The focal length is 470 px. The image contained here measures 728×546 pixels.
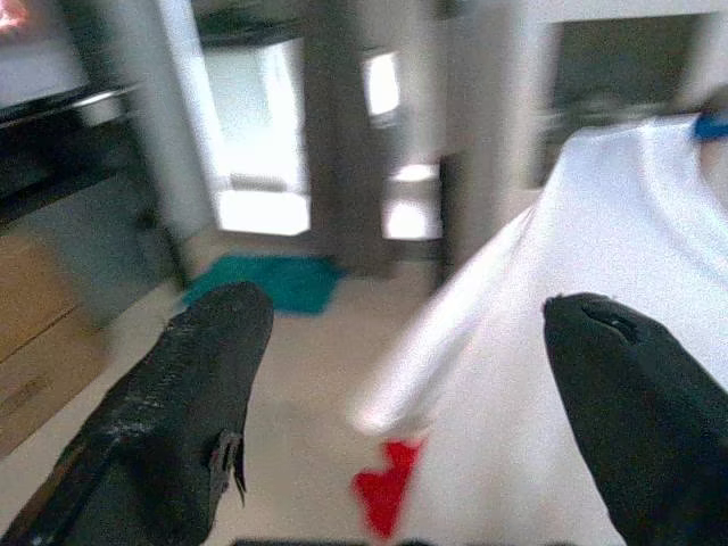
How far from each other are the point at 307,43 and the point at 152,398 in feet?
3.644

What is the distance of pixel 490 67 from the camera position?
954 millimetres

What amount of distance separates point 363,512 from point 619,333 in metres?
0.874

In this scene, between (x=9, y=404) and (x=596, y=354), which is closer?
(x=596, y=354)

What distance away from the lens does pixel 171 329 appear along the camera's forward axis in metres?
0.075

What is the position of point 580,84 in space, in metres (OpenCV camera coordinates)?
(0.381, -0.341, 0.824)

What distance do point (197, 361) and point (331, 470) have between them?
3.013ft

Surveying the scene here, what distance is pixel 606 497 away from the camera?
8.0 centimetres

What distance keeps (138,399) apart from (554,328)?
3.05 inches

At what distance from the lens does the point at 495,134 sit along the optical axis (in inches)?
37.52

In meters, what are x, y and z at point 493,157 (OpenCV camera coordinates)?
(0.263, -0.247, 0.973)

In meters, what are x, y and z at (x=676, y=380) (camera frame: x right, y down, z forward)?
(0.045, 0.016, 0.067)

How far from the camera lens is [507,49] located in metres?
0.842

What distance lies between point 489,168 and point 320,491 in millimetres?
749

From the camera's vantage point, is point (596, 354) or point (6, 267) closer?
point (596, 354)

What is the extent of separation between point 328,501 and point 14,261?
2.597 ft

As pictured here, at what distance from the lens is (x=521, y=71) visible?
82.7cm

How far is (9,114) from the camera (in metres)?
0.929

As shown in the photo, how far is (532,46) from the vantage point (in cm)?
80.7

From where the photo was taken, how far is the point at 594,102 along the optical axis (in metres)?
0.831
